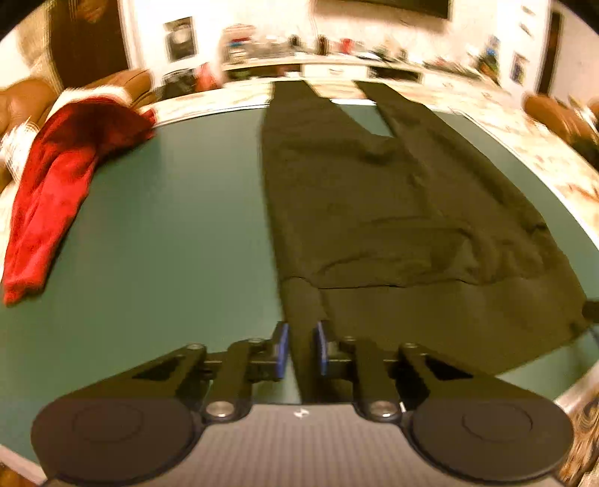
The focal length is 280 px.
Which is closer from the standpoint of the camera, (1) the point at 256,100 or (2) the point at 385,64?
(1) the point at 256,100

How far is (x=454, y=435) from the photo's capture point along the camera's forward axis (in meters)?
0.044

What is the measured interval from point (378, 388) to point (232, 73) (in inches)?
91.16

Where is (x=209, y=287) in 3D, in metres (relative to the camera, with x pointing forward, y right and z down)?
(0.222, -0.079, 0.027)

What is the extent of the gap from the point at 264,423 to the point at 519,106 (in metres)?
3.325

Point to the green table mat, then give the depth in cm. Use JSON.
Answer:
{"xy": [168, 224], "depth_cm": 27.8}

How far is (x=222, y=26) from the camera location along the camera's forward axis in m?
1.599

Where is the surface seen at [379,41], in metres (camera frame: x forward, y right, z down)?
(1.693, 0.605, -1.717)

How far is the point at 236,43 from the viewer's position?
1.609 m

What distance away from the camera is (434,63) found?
1.588m

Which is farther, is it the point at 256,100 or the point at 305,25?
the point at 305,25

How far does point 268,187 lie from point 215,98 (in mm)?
522

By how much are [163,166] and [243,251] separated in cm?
23.9

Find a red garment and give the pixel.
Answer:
(56,195)

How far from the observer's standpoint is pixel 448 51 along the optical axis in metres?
1.683

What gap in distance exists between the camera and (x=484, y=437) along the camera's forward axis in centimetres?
4.1

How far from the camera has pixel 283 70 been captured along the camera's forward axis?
1.741m

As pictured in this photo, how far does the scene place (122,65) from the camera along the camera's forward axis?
5.625 feet

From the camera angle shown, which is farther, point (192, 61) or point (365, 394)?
point (192, 61)
